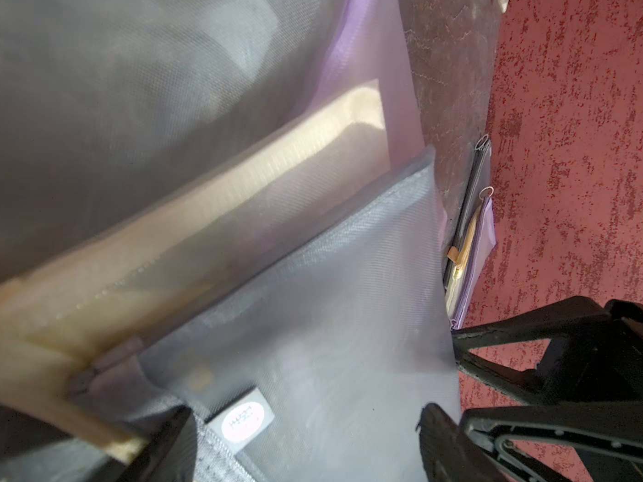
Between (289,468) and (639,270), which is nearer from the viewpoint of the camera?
(289,468)

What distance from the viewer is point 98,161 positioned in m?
0.067

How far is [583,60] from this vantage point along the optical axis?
483 mm

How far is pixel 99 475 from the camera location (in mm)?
76

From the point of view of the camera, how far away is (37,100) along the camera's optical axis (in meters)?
0.057

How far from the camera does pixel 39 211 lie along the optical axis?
60 mm

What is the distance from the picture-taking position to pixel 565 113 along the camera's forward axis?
19.73 inches

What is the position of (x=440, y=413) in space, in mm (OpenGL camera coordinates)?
(33, -46, -87)

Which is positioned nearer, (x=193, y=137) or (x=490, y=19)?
(x=193, y=137)

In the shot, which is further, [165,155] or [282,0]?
[282,0]

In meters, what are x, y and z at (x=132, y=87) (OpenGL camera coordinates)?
(-0.044, 0.033, -0.070)

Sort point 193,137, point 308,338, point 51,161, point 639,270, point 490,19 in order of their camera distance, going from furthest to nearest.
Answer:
point 639,270 → point 490,19 → point 308,338 → point 193,137 → point 51,161

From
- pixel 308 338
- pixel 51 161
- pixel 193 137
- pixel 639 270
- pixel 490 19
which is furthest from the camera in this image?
pixel 639 270

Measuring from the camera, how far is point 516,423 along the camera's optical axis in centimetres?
11.9

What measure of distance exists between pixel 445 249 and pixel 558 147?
0.944ft

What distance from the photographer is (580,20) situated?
0.481 metres

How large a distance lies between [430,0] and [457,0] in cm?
8.1

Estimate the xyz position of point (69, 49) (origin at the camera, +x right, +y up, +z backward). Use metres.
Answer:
(-0.051, 0.036, -0.060)

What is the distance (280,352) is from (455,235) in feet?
1.242

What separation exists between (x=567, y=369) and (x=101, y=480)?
0.678 feet

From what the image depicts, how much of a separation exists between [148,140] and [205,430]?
8.2 centimetres

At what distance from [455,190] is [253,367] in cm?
35.7

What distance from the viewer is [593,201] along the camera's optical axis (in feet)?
1.619
